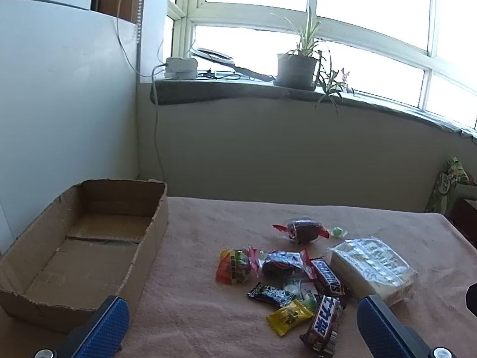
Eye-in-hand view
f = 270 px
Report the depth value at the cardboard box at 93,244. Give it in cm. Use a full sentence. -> Relative to the camera, the cardboard box at 93,244 sits at a depth of 34.5cm.
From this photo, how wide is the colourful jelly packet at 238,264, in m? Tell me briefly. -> The colourful jelly packet at 238,264 measures 0.051m across.
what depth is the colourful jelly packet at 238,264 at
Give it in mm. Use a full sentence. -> From the viewpoint of this photo, the colourful jelly packet at 238,264 is 326mm away.
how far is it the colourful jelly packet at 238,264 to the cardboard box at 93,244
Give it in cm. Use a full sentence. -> The actual distance between the colourful jelly packet at 238,264 and the cardboard box at 93,244 is close to 21.0cm.
